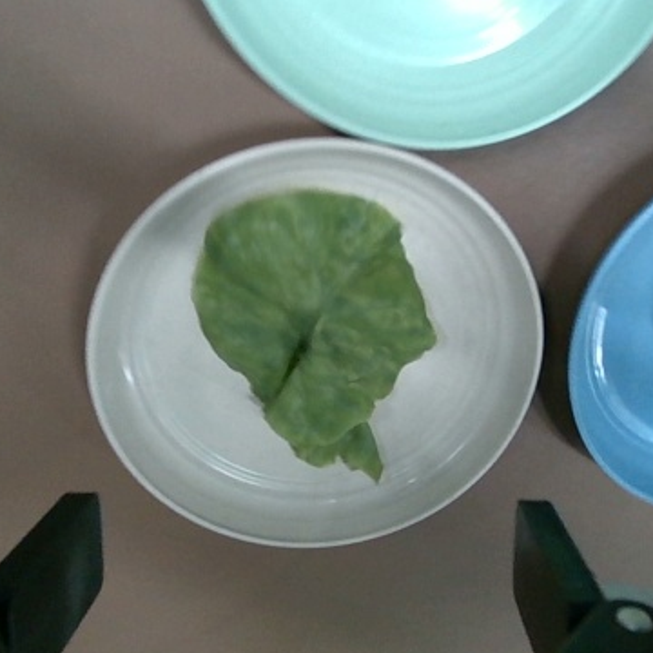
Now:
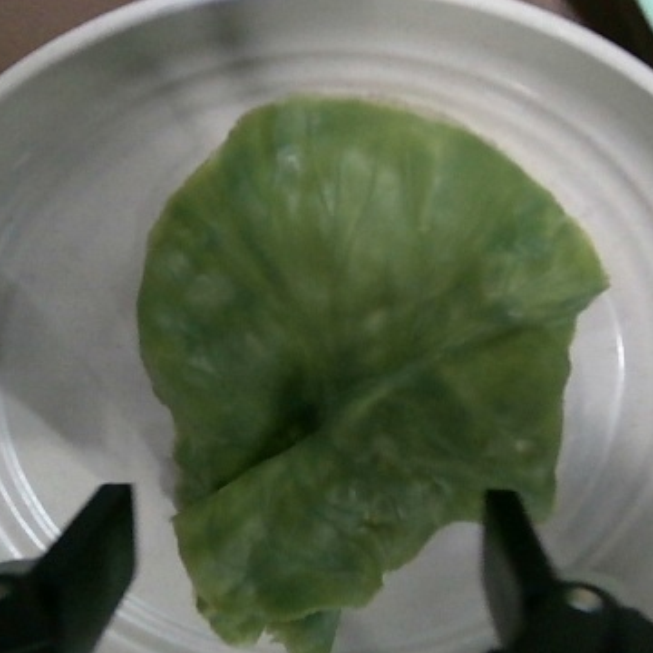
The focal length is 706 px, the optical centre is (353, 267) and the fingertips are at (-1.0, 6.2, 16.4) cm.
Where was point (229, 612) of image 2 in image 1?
[309, 448]
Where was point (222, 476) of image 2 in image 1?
[276, 389]
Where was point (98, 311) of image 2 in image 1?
[188, 342]
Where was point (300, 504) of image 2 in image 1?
[312, 382]
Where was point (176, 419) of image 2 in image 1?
[245, 375]
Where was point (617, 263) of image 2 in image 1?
[404, 209]
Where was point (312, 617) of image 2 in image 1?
[354, 436]
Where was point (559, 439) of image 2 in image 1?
[422, 300]
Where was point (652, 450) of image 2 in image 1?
[476, 283]
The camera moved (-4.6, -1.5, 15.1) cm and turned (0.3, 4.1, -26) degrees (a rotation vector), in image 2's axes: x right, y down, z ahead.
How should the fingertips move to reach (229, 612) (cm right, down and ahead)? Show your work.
In image 1: (309, 448)
Lens distortion: small
Without the rotation = (309, 448) rotated by (-0.3, -4.1, 26) degrees = (183, 404)
Disparity in y = 404 − 612 = -208 px
Pixels from centre = 404 − 267 = 137 px
Depth = (focal length × move down − pixels from centre × move ahead) ÷ disparity = (706 × (-1.5) − 137 × 15.1) ÷ (-208) = (-1059 − 2068.7) ÷ (-208) = -3127.7 ÷ (-208) = 15.0 cm
Right of the camera = (x − centre x) × depth ÷ focal length = (229 − 353) × 15.0 ÷ 706 = -2.6 cm
Down from the camera = (y − centre y) × depth ÷ focal length = (612 − 267) × 15.0 ÷ 706 = 7.3 cm
Offset = (right, down, depth) − fingertips = (-2.6, 7.3, 15.0) − (-1.0, 6.2, 16.4) = (-1.6, 1.1, -1.4) cm
Between the fingers? maybe
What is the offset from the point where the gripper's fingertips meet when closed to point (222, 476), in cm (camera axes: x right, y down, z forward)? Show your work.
In image 1: (276, 389)
Lens distortion: small
Without the rotation = (276, 389) rotated by (-0.3, -4.1, 26) degrees = (179, 336)
Disparity in y = 336 − 476 = -140 px
Pixels from centre = 336 − 267 = 69 px
Depth = (focal length × move down − pixels from centre × move ahead) ÷ disparity = (706 × (-1.5) − 69 × 15.1) ÷ (-140) = (-1059 − 1041.9) ÷ (-140) = -2100.9 ÷ (-140) = 15.0 cm
Right of the camera = (x − centre x) × depth ÷ focal length = (222 − 353) × 15.0 ÷ 706 = -2.8 cm
Down from the camera = (y − centre y) × depth ÷ focal length = (476 − 267) × 15.0 ÷ 706 = 4.4 cm
Offset = (right, down, depth) − fingertips = (-2.8, 4.4, 15.0) − (-1.0, 6.2, 16.4) = (-1.8, -1.8, -1.4) cm
Between the fingers? no
